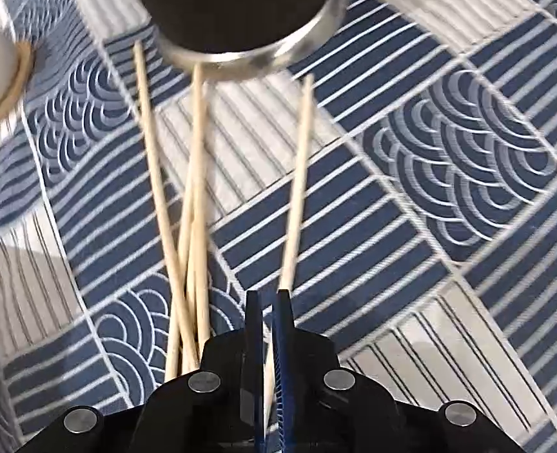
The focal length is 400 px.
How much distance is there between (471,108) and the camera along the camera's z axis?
0.518ft

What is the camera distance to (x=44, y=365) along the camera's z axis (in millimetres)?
168

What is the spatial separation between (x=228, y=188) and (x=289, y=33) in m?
0.082

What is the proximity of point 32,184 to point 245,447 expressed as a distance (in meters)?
0.205

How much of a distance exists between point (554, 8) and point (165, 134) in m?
0.230

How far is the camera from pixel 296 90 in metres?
0.179

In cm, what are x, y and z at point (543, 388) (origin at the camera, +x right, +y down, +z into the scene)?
(10.4, 6.4, 12.1)

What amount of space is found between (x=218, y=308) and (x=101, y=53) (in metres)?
0.174

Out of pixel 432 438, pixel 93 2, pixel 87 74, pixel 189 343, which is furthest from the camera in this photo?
pixel 93 2

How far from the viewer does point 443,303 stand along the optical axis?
5.53 inches

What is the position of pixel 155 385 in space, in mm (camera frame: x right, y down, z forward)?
(-51, 68, 154)

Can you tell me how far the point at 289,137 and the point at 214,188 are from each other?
4.0 centimetres

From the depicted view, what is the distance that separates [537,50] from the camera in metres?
0.157

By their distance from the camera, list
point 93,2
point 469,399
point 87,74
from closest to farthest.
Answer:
point 469,399 → point 87,74 → point 93,2

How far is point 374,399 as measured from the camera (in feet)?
0.237

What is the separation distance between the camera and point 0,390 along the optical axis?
0.170 meters

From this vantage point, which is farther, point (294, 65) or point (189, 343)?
point (294, 65)

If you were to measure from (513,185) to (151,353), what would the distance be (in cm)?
16.9

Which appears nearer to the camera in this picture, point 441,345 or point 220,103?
point 441,345

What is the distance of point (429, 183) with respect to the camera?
154 millimetres

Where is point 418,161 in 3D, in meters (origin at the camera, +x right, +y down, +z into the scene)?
(0.059, -0.026, 0.158)

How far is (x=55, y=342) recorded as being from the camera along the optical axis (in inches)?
6.71

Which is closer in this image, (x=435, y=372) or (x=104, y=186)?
(x=435, y=372)
